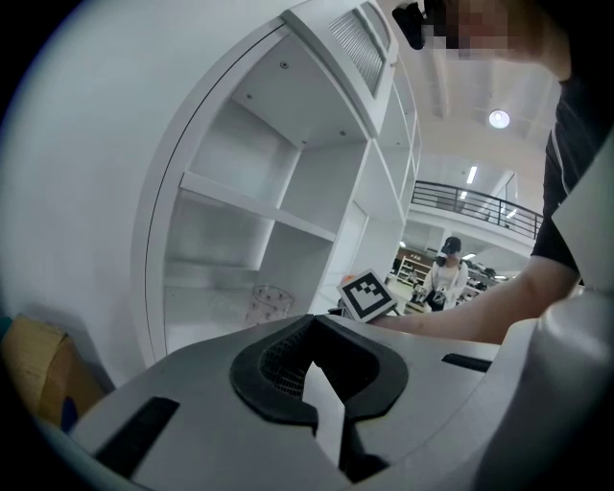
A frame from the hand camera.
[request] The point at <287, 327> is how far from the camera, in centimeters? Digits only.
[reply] 9.0
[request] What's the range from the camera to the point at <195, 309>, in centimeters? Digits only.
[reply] 24.6
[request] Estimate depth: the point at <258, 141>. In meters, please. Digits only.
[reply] 0.328
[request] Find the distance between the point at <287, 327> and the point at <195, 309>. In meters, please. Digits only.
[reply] 0.292
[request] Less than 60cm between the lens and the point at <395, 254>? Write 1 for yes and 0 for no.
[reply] 0
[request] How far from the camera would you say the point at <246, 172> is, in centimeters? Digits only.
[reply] 33.7
